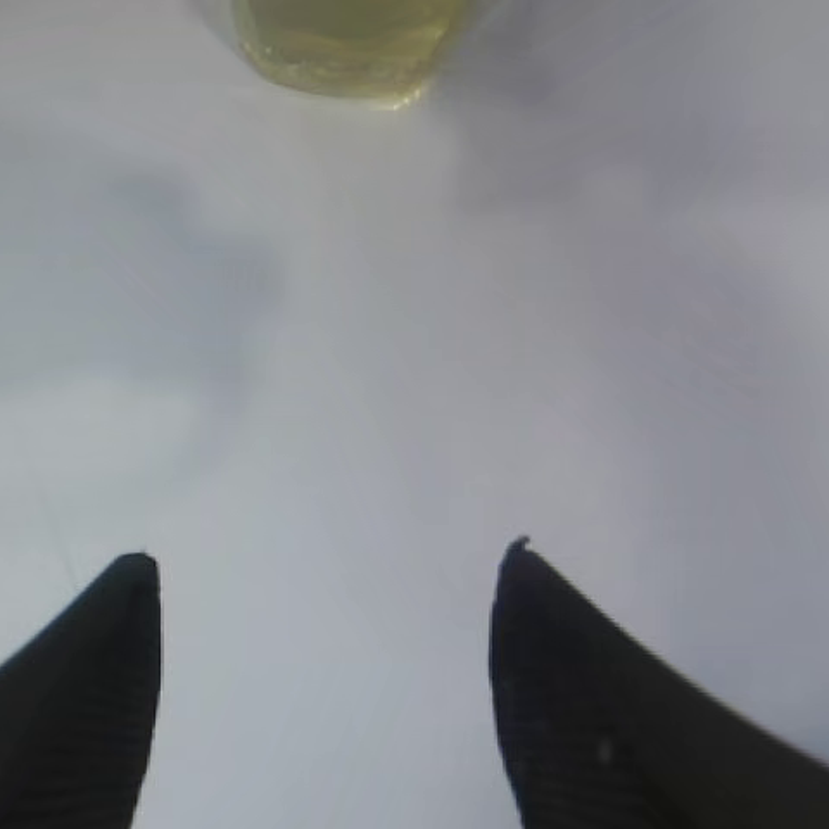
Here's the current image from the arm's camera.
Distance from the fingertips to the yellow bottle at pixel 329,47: 6 inches.
